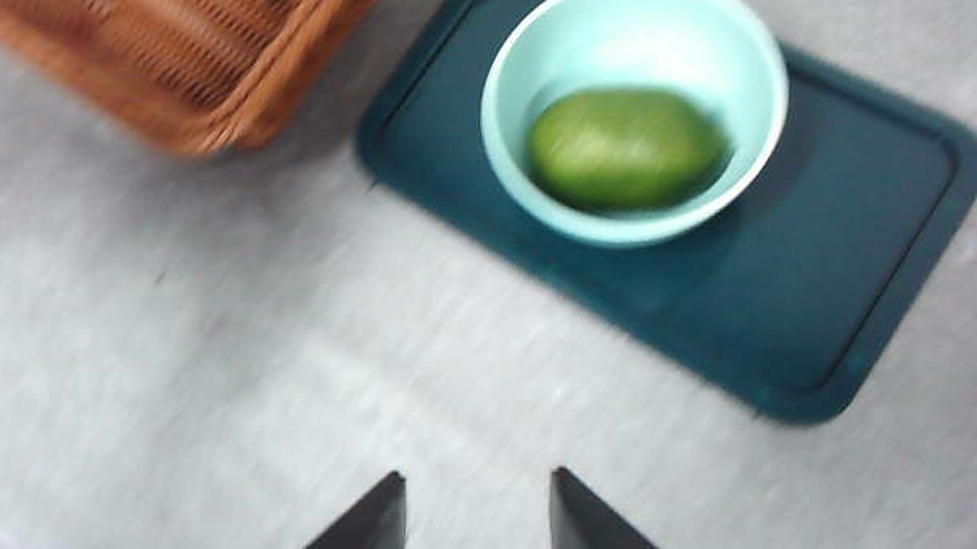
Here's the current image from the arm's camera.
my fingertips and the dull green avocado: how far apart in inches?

8.4

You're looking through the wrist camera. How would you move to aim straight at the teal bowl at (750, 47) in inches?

4.5 to the right, 2.7 up

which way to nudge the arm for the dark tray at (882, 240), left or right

right

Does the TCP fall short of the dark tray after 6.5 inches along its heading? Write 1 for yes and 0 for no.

1

